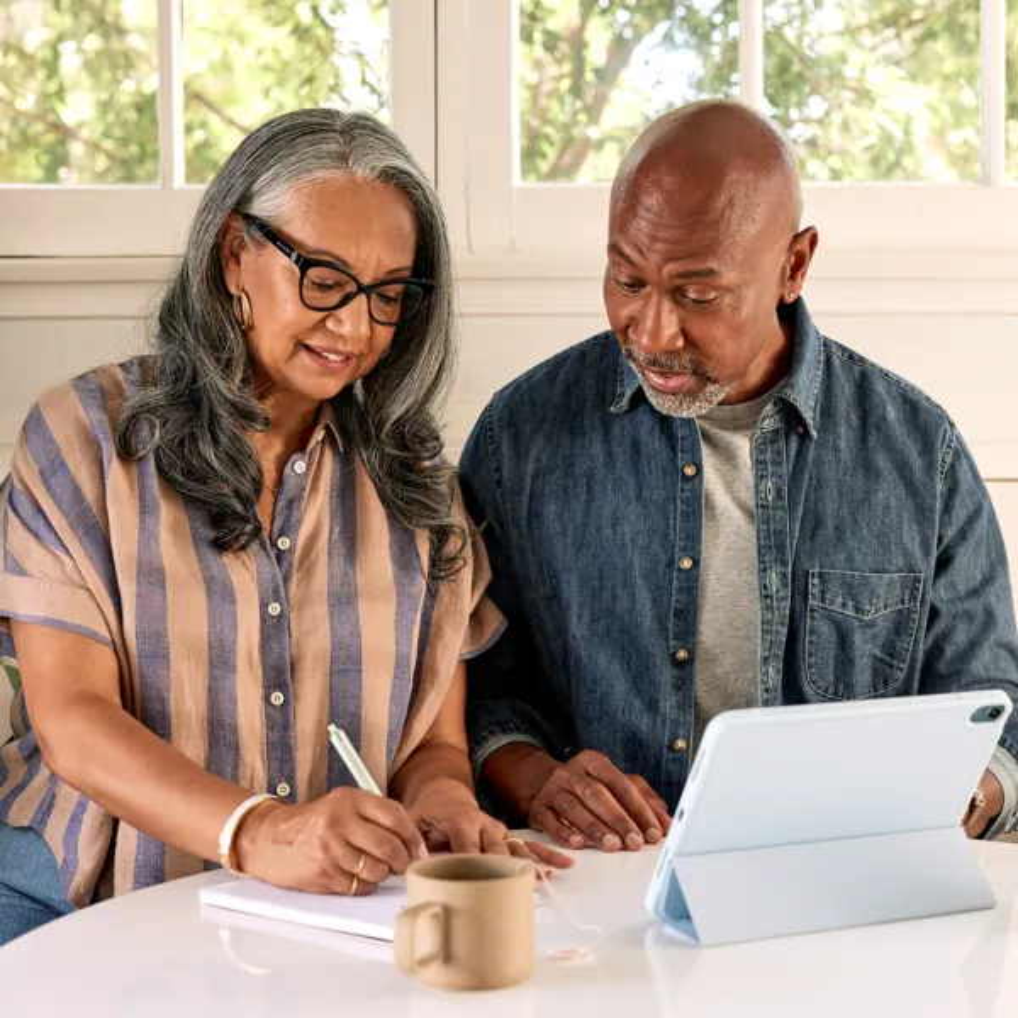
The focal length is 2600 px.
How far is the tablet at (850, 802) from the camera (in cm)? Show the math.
Opposite edges: (645, 903), (985, 875)
Real span ~ 25.4 cm
Apparent span = sqrt((985 - 645)**2 + (903 - 875)**2) = 341 px
Depth = focal length * real span / apparent span = 2600 * 25.4 / 341 = 193.7 cm
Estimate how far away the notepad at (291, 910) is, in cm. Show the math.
Opposite edges: (200, 903), (405, 903)
Real span ~ 15.6 cm
Apparent span = 405 - 200 = 205 px
Depth = focal length * real span / apparent span = 2600 * 15.6 / 205 = 197.9 cm
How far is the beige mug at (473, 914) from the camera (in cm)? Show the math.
Opposite edges: (395, 922), (535, 922)
Real span ~ 9.8 cm
Apparent span = 535 - 395 = 140 px
Depth = focal length * real span / apparent span = 2600 * 9.8 / 140 = 182.0 cm
